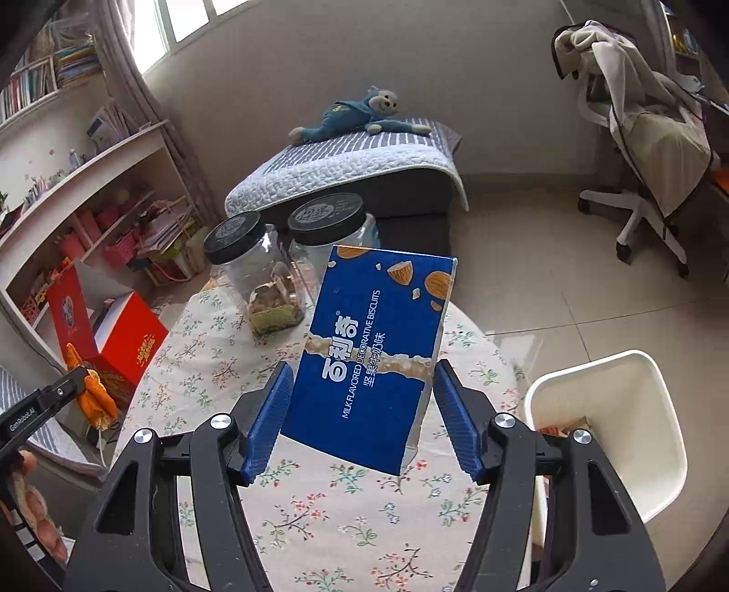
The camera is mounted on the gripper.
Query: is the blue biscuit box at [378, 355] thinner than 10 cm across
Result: Yes
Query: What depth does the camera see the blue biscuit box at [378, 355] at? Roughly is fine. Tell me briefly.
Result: The blue biscuit box at [378, 355] lies at roughly 0.11 m from the camera.
